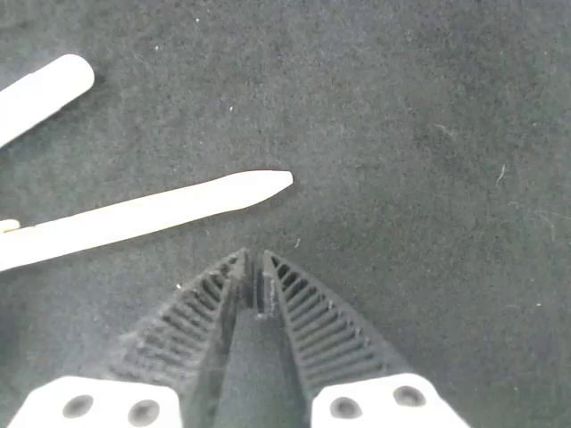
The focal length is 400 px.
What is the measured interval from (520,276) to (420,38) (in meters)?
0.089

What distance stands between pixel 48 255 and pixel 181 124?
0.058 metres

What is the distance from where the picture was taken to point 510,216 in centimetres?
14.1

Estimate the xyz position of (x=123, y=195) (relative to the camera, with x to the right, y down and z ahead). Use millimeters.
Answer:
(-51, -5, 132)

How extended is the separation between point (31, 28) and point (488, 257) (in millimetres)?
170

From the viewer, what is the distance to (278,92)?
13.7cm

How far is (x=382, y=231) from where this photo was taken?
5.44 inches

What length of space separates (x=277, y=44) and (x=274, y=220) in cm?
6.0

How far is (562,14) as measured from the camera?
0.144m

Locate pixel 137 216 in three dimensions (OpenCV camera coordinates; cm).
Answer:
(-4.4, 0.2, 12.4)

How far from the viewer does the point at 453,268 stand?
0.139 meters

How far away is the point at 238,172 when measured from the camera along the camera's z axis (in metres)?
0.135

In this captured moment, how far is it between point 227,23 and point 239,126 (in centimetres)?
3.5

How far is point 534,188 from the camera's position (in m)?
0.141

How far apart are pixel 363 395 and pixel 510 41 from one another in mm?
133

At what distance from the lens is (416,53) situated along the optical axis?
0.141 meters

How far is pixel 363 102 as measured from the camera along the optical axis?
0.457 feet

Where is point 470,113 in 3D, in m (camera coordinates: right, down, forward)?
(0.066, -0.033, 0.141)
